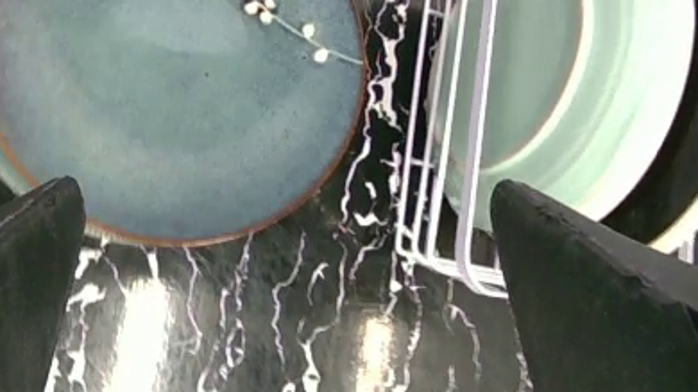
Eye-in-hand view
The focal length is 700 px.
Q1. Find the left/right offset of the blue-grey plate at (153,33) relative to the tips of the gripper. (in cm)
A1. Left by 8.2 centimeters.

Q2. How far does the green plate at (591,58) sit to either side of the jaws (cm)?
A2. Right by 14.2 centimeters.

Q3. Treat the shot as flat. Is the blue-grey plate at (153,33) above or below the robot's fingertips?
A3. Above.

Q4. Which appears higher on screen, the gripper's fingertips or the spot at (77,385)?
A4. The gripper's fingertips.

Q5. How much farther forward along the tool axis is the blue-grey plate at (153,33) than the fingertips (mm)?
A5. About 203 millimeters.

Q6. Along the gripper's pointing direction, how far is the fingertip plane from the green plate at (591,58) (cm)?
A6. About 15.7 centimeters.

